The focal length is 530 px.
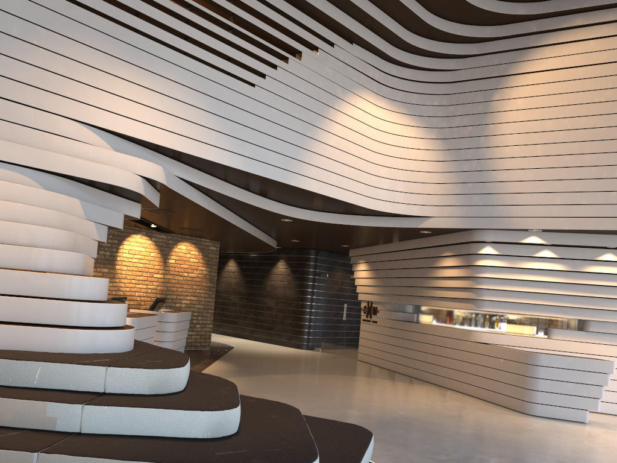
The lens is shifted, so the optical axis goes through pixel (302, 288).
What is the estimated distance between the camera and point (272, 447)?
10.0 feet

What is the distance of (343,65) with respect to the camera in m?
7.71

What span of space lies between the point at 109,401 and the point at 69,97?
3.23 metres

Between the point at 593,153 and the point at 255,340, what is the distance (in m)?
10.2

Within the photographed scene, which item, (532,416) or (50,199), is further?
(532,416)

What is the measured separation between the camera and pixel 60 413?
9.67 feet

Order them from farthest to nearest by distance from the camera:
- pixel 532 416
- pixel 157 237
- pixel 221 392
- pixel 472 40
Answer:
pixel 157 237 > pixel 472 40 > pixel 532 416 > pixel 221 392

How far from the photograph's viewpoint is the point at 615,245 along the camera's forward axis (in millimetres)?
7681

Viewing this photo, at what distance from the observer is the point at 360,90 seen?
8.01 m

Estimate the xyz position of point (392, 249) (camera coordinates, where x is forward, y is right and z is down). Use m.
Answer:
(11.13, 1.89, -0.82)

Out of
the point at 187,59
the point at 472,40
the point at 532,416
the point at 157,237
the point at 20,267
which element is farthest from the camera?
the point at 157,237

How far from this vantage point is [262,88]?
6.63 m

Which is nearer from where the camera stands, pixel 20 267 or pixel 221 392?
pixel 221 392

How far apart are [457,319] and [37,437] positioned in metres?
8.31

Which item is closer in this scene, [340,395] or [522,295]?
[340,395]

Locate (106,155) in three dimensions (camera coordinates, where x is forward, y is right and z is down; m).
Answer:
(5.20, -1.91, -1.30)

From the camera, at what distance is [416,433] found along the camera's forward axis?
5971 mm

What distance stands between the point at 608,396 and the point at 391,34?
21.3 ft

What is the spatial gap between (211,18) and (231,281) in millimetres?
10672

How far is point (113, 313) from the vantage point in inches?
153

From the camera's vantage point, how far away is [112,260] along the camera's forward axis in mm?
10580

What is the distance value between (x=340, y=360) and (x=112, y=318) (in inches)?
351

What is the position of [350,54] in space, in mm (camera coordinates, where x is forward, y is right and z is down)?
(7793, 705, -3438)
